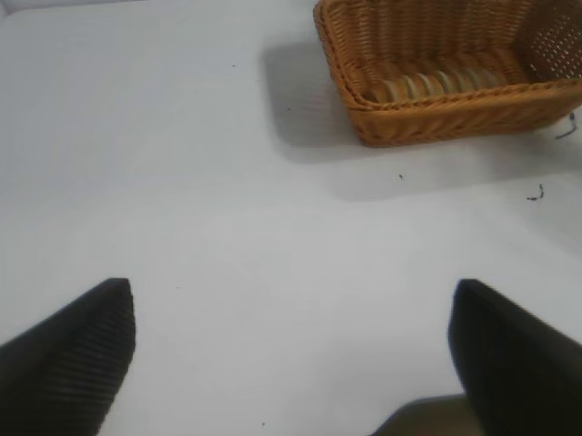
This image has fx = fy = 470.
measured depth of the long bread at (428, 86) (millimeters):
487
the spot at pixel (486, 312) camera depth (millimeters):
104
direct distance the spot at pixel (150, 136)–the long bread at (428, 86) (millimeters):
286
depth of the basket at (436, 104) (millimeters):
378
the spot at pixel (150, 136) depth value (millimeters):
461
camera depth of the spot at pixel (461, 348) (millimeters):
117
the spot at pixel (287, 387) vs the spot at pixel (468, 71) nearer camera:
spot at pixel (287, 387)
